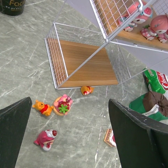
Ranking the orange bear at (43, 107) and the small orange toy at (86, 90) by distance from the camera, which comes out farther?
The small orange toy
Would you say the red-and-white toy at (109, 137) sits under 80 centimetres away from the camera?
Yes
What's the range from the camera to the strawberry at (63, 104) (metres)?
~0.369 metres
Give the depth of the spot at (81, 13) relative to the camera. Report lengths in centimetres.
~67.9 centimetres
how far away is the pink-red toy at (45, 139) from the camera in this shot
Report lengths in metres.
~0.308 metres
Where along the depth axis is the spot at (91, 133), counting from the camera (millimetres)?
~444 millimetres
